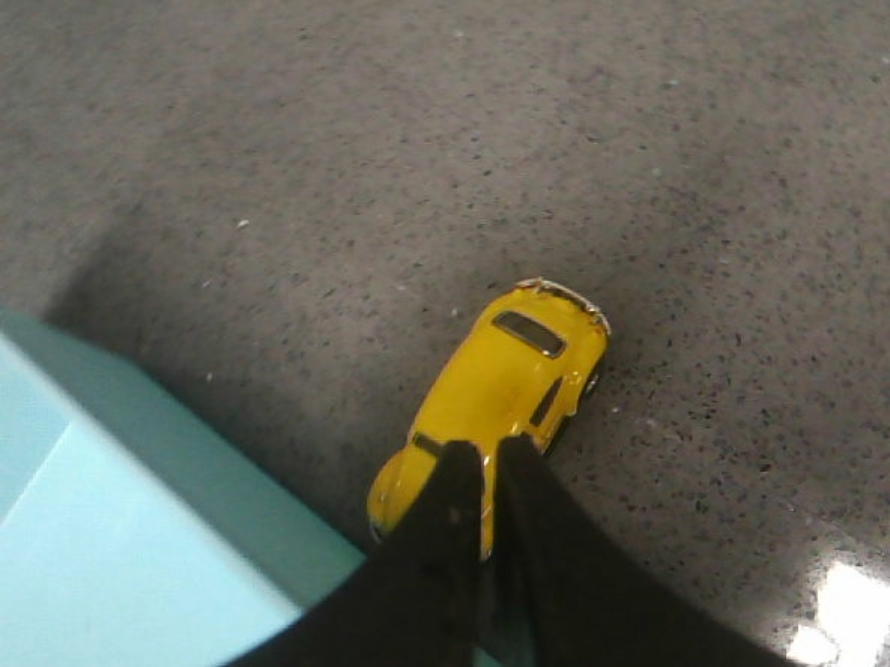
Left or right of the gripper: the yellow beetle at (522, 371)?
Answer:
That's right.
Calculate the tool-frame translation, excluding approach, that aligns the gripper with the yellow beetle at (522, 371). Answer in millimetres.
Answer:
It's 15 mm right and 30 mm down.
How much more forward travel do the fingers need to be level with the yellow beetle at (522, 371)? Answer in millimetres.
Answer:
125 mm forward.
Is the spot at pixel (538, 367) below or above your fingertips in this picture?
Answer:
The spot at pixel (538, 367) appears above the fingertips in the picture.
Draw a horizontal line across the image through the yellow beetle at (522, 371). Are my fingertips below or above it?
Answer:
The fingertips appear below the yellow beetle at (522, 371) in the image.
